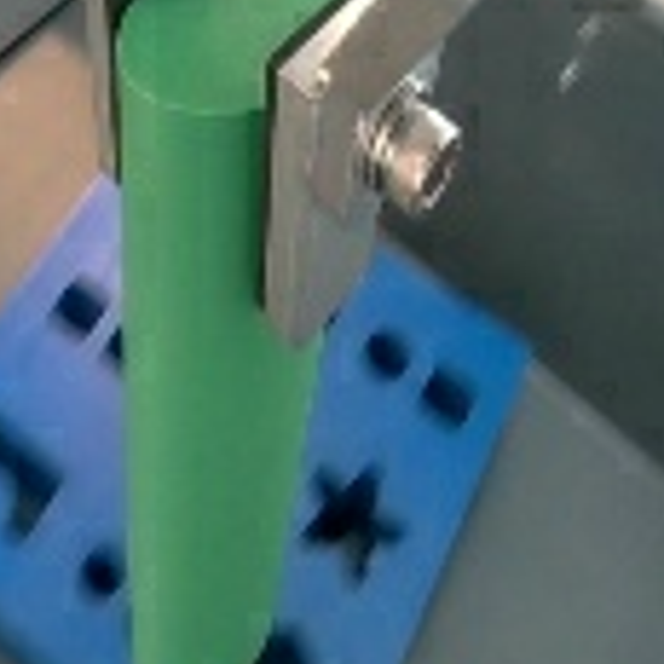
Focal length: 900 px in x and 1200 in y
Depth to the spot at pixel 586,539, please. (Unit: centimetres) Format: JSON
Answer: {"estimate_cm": 48.0}
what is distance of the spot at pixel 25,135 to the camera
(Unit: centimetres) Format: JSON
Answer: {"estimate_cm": 55.0}
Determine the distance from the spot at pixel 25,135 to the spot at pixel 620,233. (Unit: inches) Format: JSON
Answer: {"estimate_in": 13.6}
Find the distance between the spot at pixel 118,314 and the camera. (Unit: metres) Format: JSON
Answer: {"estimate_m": 0.439}
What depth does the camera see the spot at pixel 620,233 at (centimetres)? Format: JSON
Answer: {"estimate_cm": 47.5}
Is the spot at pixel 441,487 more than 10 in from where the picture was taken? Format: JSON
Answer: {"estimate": true}
